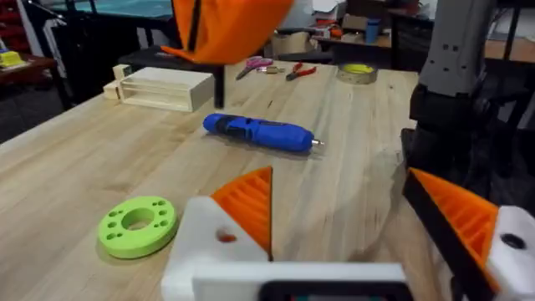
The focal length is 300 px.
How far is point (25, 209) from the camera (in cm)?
40.6
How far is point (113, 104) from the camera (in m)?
0.694
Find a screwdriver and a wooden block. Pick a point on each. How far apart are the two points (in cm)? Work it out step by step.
Screwdriver: pixel (277, 135), depth ≈ 50.4 cm
Wooden block: pixel (168, 89), depth ≈ 65.8 cm
Offset in the image plane ≈ 25.4 cm
Depth offset = 65.8 - 50.4 = 15.4 cm
Total distance = √(offset in the image plane² + depth offset²) = √(25.4² + 15.4²) = 29.7 cm
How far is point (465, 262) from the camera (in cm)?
14.1
